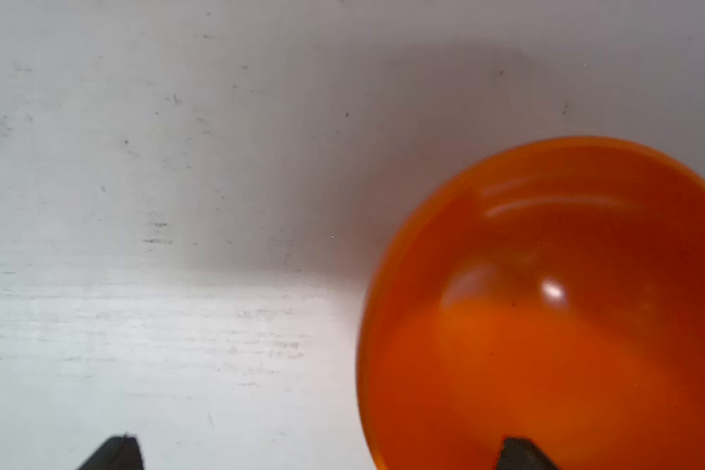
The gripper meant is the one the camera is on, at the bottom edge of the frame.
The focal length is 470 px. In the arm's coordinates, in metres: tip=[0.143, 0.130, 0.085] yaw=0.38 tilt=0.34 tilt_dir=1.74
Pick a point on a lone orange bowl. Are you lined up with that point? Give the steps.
Lone orange bowl: pixel (560, 346)
Spot straight below the gripper: (297, 314)
Error right in the picture ≈ 0.091 m
Error up in the picture ≈ -0.006 m
Picture right, in the arm's axes = (cos(yaw), sin(yaw)) = (cos(0.38), sin(0.38)) = (0.929, 0.371)
Picture up, in the arm's axes = (-sin(yaw), cos(yaw)) = (-0.371, 0.929)
Move = error right * picture right + error up * picture up = 0.091 * (0.929, 0.371) + (-0.006) * (-0.371, 0.929) = (0.087, 0.028) m
New position = tip + move = (0.143, 0.130) + (0.087, 0.028) = (0.230, 0.158) m
Distance to move = sqrt(0.087^2 + 0.028^2) = 0.091 m
Lined up (within 0.02 m)? 0.091 >= 0.02, so no
